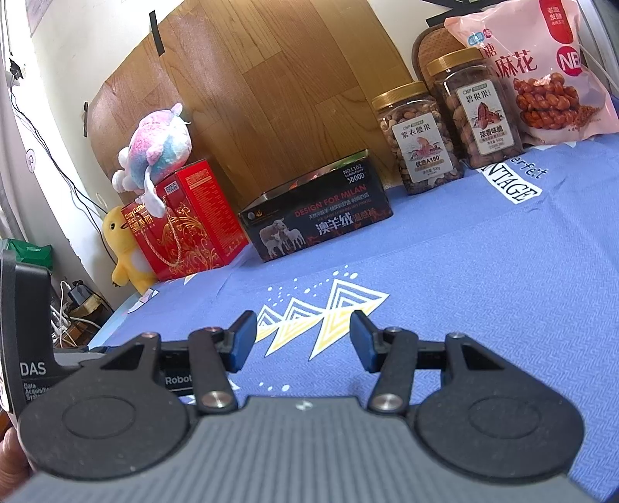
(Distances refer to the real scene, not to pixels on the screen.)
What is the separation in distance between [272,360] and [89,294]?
756 mm

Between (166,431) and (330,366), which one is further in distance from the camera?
(330,366)

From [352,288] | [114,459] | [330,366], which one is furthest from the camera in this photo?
[352,288]

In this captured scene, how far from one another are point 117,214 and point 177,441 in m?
0.671

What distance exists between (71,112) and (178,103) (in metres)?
0.455

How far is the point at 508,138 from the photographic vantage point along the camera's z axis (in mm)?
304

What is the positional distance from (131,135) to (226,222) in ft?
1.159

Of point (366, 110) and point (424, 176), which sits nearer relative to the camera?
point (424, 176)

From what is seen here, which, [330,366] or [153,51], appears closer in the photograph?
[330,366]

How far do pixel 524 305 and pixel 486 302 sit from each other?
0.027 meters

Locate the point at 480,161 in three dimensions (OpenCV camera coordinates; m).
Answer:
(0.254, -0.123, 0.339)

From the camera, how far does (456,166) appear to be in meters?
0.364

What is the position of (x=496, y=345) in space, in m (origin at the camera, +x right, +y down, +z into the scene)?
(0.108, 0.054, 0.126)

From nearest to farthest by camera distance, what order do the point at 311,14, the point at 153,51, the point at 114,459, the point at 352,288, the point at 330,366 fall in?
the point at 114,459 < the point at 330,366 < the point at 352,288 < the point at 311,14 < the point at 153,51

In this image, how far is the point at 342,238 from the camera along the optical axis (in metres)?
0.374

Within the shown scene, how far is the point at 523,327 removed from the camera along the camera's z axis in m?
0.122

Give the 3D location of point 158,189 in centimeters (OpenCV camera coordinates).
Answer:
(-26.6, -10.9, 48.5)

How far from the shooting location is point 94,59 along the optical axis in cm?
49.9

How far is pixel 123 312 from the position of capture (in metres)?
0.567

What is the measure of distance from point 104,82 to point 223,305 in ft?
2.203

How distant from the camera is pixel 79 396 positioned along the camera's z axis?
4.7cm

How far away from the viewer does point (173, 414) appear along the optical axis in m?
0.049

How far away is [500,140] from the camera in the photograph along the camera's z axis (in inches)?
12.24
